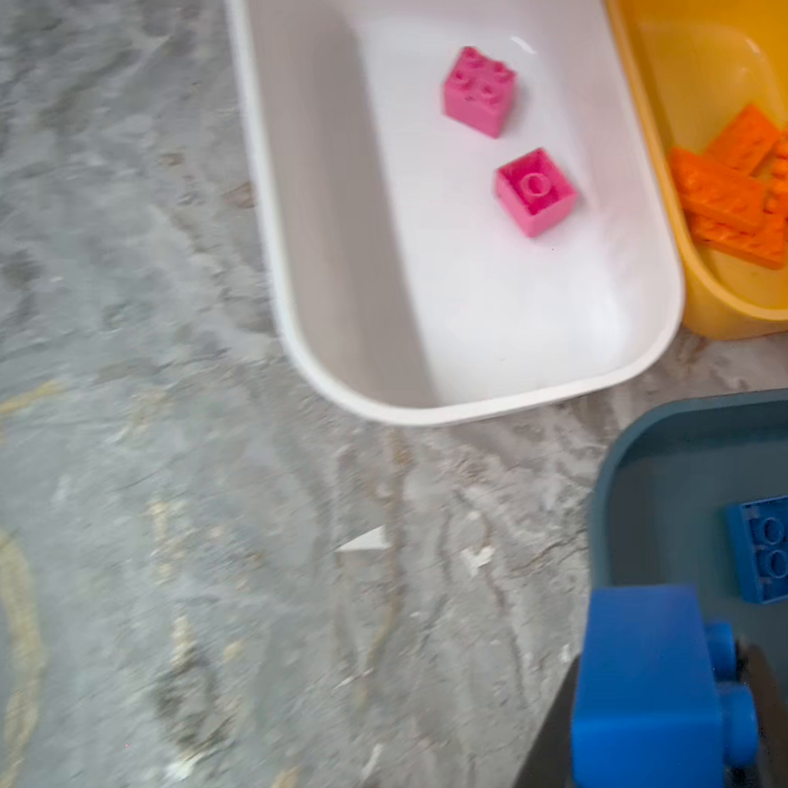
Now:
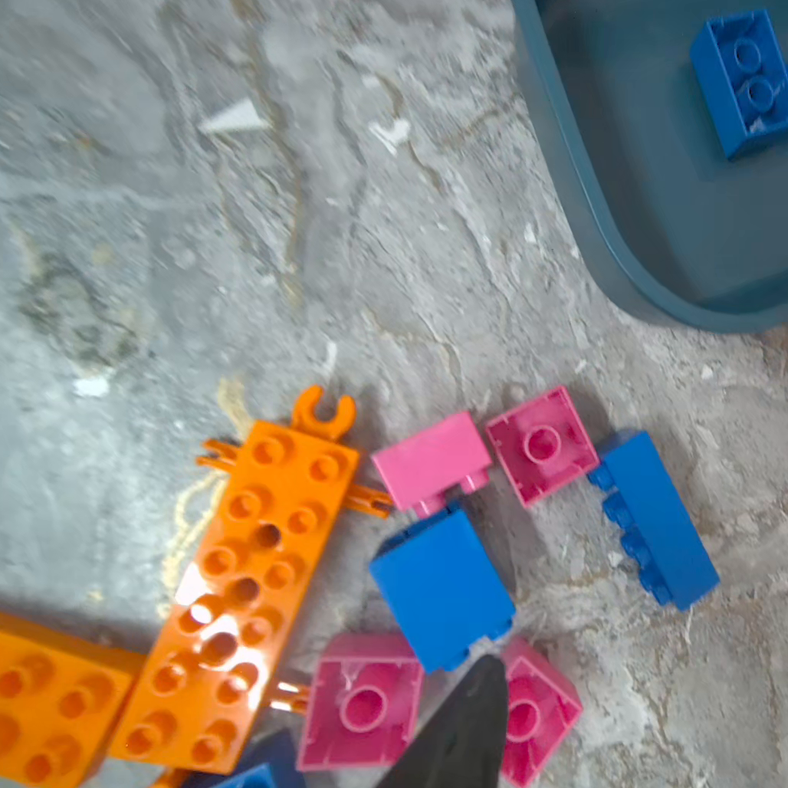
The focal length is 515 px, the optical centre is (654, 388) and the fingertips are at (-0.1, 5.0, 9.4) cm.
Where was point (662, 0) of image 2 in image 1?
[711, 462]
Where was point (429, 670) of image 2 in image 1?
out of view
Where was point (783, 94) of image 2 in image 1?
out of view
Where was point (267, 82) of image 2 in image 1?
[398, 513]
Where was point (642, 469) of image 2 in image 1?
out of view
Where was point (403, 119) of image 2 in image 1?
[489, 547]
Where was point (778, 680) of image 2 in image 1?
out of view
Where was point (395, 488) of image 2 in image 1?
out of view
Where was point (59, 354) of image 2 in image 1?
[167, 737]
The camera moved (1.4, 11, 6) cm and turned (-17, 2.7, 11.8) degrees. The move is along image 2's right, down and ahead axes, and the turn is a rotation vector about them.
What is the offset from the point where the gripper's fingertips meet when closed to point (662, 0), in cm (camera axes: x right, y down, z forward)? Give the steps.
Same point in image 1: (711, 462)
Lens distortion: small, but non-square pixels can throw off triangulation
Estimated depth: about 23.0 cm
Right of the camera: about 0.4 cm
Down from the camera: about -16.3 cm
From the fingertips = (right, down, depth) - fingertips = (0.4, -16.3, 23.0) - (-0.1, 5.0, 9.4) = (0.5, -21.3, 13.6) cm
Between the fingers? no
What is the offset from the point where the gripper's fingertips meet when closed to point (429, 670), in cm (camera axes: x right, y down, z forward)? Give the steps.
Same point in image 1: out of view, so can't triangulate
Estimated depth: about 16.3 cm
Right of the camera: about -7.1 cm
Down from the camera: about 8.4 cm
From the fingertips = (right, down, depth) - fingertips = (-7.1, 8.4, 16.3) - (-0.1, 5.0, 9.4) = (-7.0, 3.4, 6.9) cm
Between the fingers? no
